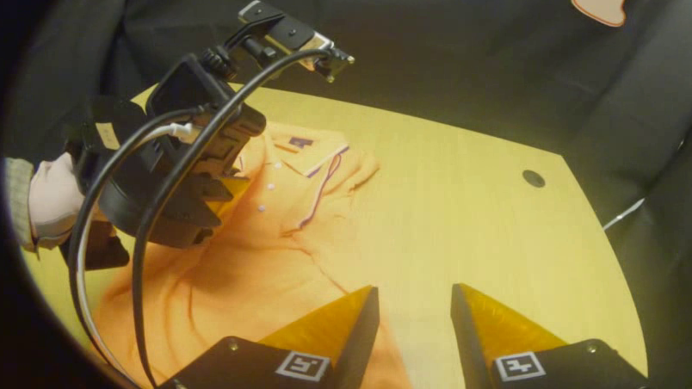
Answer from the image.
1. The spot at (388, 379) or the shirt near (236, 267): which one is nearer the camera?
The spot at (388, 379).
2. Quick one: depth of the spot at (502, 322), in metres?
0.094 metres.
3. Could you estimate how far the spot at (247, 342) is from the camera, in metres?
0.083 metres.
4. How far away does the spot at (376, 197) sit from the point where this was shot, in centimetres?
38.5 centimetres.
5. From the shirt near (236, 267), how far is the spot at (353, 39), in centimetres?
50.0 centimetres.
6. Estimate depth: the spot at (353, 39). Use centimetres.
48.0 centimetres.
